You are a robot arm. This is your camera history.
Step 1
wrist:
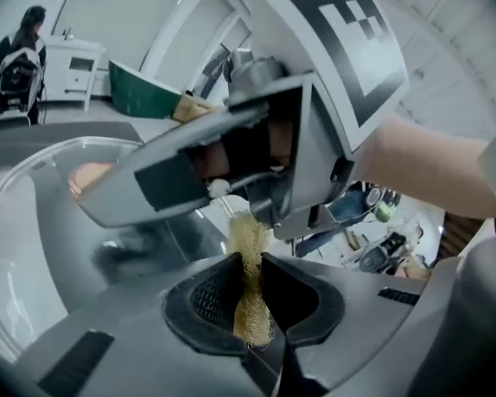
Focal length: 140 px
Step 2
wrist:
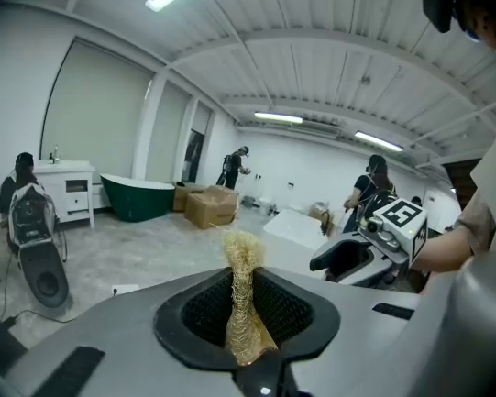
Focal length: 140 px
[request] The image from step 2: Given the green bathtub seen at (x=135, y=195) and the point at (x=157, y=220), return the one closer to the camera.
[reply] green bathtub seen at (x=135, y=195)
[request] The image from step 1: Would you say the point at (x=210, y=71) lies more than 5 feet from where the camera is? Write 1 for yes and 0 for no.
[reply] 1
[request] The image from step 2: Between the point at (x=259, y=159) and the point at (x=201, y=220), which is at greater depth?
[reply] point at (x=259, y=159)
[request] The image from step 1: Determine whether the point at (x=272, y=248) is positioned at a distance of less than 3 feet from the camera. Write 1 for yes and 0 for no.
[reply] 0
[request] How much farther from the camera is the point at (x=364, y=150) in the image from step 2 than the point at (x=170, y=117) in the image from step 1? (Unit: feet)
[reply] 3.4
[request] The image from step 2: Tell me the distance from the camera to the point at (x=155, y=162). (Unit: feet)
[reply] 8.0
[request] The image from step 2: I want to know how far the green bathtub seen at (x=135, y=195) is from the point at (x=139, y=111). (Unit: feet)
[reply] 5.1
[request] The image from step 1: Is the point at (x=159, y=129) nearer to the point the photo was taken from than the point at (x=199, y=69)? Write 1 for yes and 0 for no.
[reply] 1
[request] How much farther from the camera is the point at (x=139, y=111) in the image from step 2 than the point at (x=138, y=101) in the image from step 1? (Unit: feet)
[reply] 1.7
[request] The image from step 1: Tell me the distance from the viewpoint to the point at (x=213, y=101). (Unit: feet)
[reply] 9.9
